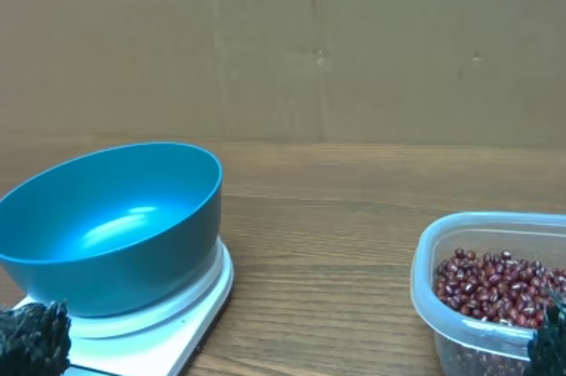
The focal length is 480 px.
Comparing the blue bowl seen at (100, 234) with the white scale seen at (134, 348), the fingertips are nearer to the white scale.
